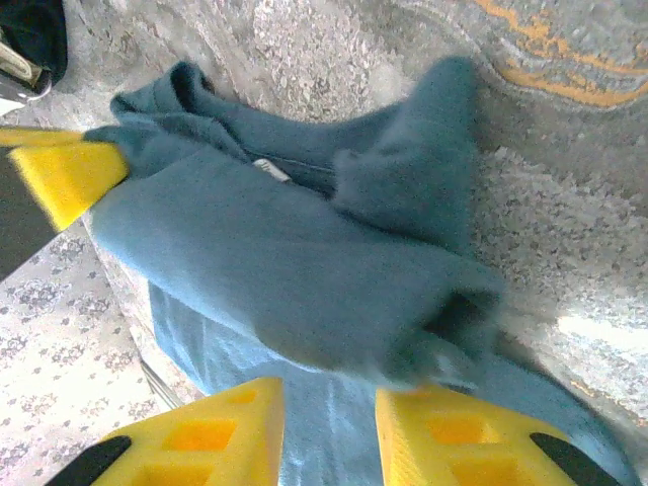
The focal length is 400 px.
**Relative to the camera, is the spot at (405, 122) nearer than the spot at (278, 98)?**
yes

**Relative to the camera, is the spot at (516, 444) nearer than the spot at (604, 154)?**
yes

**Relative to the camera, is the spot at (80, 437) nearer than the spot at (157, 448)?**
no

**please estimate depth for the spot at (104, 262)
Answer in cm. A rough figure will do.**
About 60 cm.

